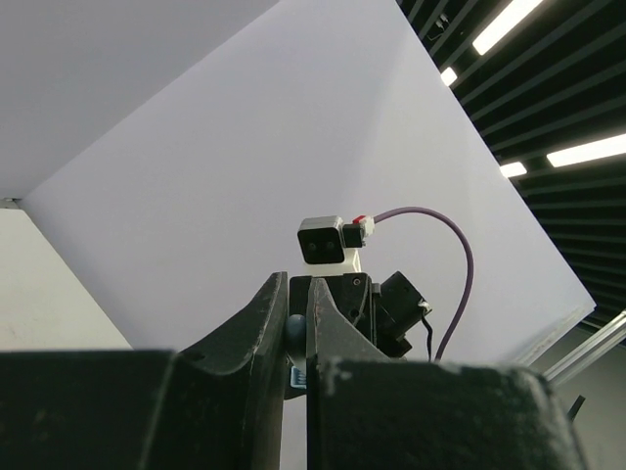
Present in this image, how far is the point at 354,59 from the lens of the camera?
0.872 m

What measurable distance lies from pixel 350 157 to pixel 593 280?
3429mm

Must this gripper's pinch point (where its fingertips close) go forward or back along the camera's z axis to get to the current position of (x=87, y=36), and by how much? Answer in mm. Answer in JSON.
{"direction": "forward", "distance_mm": 425}

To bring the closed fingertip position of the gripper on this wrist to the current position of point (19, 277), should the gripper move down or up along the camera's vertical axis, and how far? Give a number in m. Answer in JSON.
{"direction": "down", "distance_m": 0.050}

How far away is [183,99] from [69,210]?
1.160ft

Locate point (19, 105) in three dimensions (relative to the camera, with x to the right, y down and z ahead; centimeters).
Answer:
(-46.5, -21.4, 60.6)

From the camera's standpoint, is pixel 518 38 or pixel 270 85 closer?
pixel 270 85

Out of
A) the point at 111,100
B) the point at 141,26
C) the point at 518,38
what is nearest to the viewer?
the point at 141,26

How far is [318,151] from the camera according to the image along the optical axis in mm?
868

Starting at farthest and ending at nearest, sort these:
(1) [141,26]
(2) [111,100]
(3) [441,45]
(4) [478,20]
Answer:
(3) [441,45]
(4) [478,20]
(2) [111,100]
(1) [141,26]

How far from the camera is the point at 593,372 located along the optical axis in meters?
3.550

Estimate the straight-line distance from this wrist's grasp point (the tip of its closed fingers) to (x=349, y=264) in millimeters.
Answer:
225

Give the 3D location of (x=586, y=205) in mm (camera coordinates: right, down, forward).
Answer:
(1799, -224, 2481)

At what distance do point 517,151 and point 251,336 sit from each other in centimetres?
296.8

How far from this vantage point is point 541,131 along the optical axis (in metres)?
2.285

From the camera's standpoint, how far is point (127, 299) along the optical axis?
852 mm

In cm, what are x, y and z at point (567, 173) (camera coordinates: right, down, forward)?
(164.6, -42.0, 243.6)

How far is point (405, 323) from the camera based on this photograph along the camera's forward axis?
1.337 feet

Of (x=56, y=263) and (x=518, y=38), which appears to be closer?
(x=56, y=263)

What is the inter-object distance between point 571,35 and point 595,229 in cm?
157.5

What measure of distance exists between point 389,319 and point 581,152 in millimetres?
2351

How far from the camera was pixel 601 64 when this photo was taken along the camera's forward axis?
5.788 feet

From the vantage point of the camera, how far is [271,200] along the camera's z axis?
86.3 cm

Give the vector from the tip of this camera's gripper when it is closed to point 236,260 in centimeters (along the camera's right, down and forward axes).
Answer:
(-16.1, 3.1, 71.1)

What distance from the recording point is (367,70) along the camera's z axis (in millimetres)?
874

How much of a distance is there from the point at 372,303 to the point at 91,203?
2.457 ft
